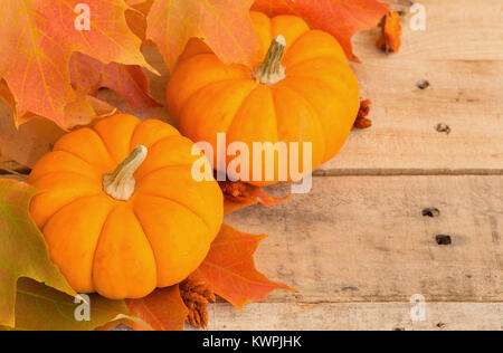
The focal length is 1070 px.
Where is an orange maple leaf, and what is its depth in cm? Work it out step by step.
Pixel: (236, 268)
Edge pixels: (217, 237), (256, 301)
Apparent size = sqrt((256 - 217)^2 + (301 - 237)^2) = 75 px
Physical size ≈ 3.4 cm
Distance from the camera = focal length * physical size / apparent size = 1070 * 3.4 / 75 = 48.5 cm
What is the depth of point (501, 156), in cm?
53.9
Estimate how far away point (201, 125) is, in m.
0.50
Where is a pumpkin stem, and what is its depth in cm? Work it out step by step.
Pixel: (124, 175)
Edge pixels: (112, 197), (143, 146)
Apparent size = sqrt((143 - 112)^2 + (197 - 146)^2) = 60 px
Physical size ≈ 2.6 cm
Distance from the camera = focal length * physical size / apparent size = 1070 * 2.6 / 60 = 46.4 cm
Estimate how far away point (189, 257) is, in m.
0.47
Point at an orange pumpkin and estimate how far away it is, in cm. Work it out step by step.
Pixel: (125, 207)
Edge pixels: (43, 158), (206, 254)
Apparent size = sqrt((206 - 43)^2 + (254 - 158)^2) = 189 px
Physical size ≈ 8.3 cm
Distance from the camera = focal length * physical size / apparent size = 1070 * 8.3 / 189 = 47.0 cm
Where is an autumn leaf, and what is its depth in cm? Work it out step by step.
Pixel: (60, 309)
Edge pixels: (16, 305), (127, 315)
Apparent size = sqrt((127 - 16)^2 + (315 - 305)^2) = 111 px
Physical size ≈ 4.9 cm
Distance from the camera = focal length * physical size / apparent size = 1070 * 4.9 / 111 = 47.2 cm
